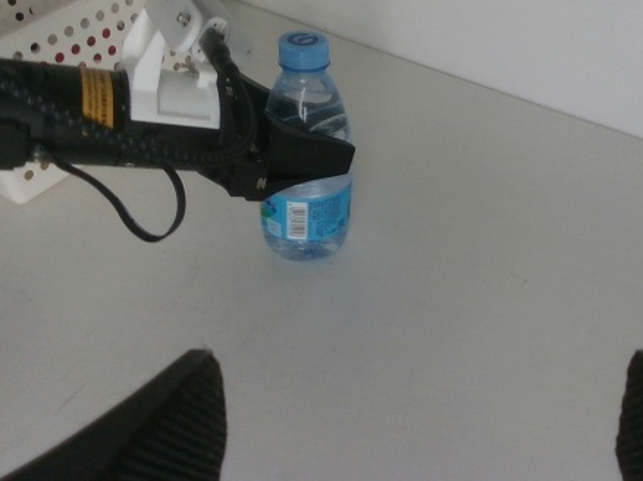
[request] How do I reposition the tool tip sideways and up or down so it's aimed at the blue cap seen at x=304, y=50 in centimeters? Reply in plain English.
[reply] The sideways and vertical offset from the gripper's axis to the blue cap seen at x=304, y=50 is 5.7 cm to the left and 3.0 cm up.
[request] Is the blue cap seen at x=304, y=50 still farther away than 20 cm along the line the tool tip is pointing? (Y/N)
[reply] Y
